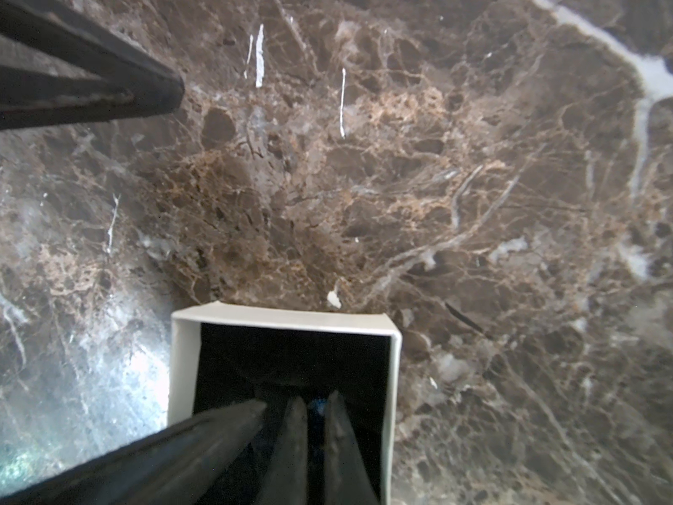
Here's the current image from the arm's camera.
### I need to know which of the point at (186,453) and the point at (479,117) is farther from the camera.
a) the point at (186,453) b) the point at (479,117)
b

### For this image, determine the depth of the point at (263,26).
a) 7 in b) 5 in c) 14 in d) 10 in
b

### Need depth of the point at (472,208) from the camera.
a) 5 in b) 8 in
a

